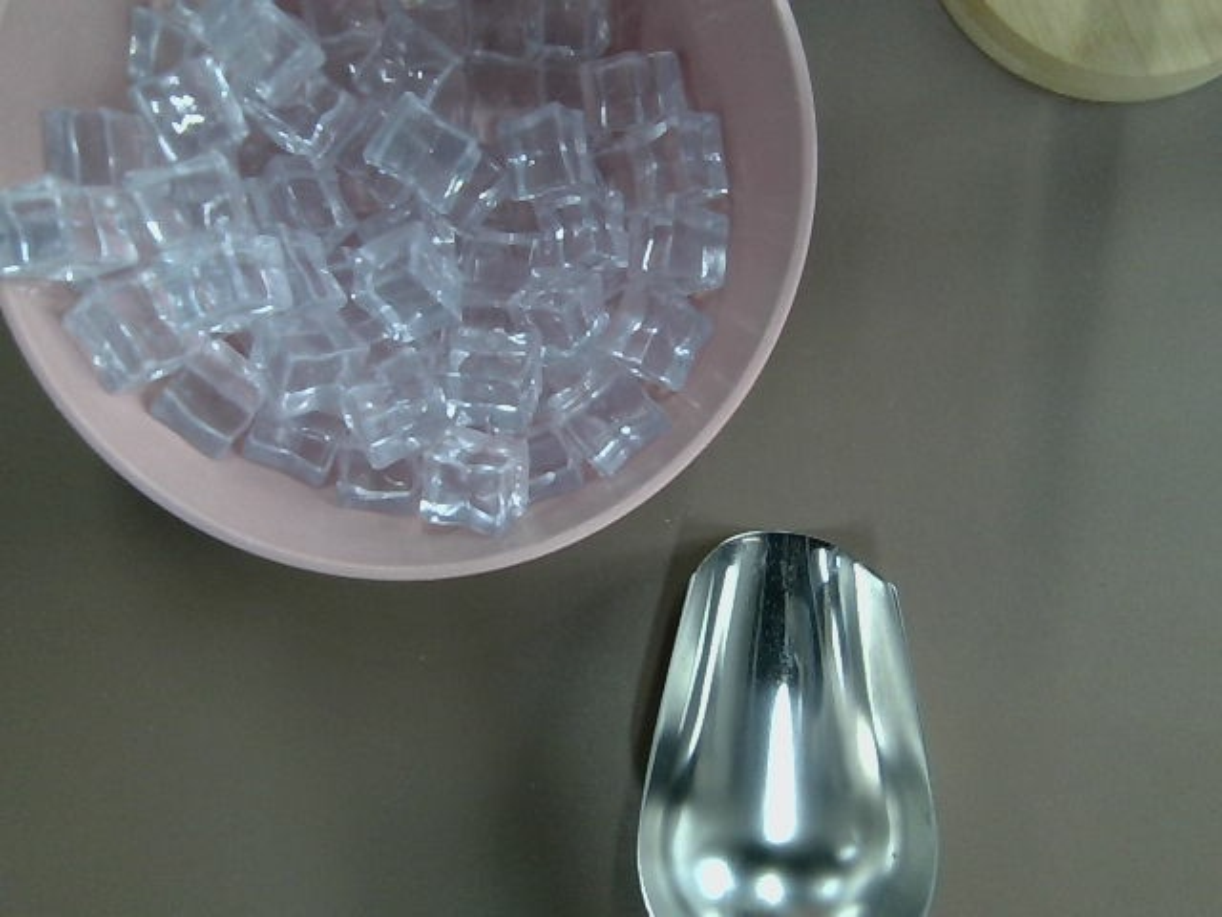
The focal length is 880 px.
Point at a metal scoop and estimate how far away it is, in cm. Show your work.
Position in the image: (787, 803)
Edges: (657, 725), (919, 725)
Apparent size = 919 - 657 = 262 px
Physical size ≈ 9.0 cm
Depth = focal length · physical size / apparent size = 880 · 9.0 / 262 = 30.2 cm
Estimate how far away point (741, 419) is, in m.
0.31
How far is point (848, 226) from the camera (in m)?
0.31
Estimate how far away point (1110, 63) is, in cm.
29.7
